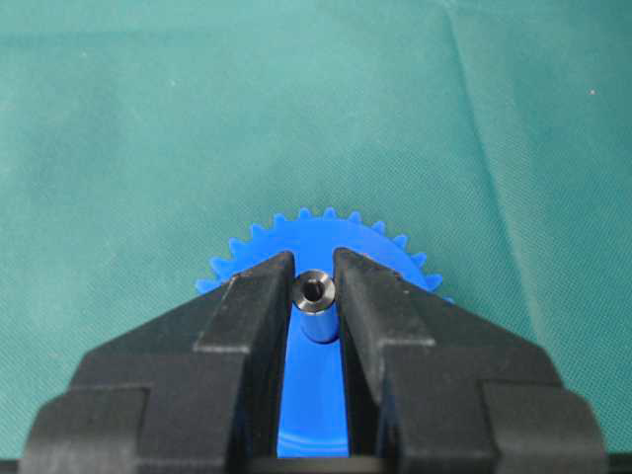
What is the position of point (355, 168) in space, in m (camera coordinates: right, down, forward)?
(0.015, -0.027, 0.219)

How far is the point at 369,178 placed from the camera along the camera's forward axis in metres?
0.218

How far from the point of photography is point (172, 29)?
23.4 centimetres

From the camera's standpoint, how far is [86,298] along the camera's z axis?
0.210 meters

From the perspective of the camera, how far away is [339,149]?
22.1 cm

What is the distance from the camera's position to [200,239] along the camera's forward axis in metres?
0.212

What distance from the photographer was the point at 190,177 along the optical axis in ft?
0.714

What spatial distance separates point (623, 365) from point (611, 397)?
0.011 m

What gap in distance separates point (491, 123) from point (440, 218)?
3.9cm

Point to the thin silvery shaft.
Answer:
(314, 307)

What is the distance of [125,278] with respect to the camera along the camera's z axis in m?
0.210

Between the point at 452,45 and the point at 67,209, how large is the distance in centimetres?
14.6

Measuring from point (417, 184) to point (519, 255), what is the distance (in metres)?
0.041

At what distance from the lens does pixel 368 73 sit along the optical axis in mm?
230

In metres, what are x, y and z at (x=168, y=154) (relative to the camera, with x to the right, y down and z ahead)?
(-0.049, -0.032, 0.220)
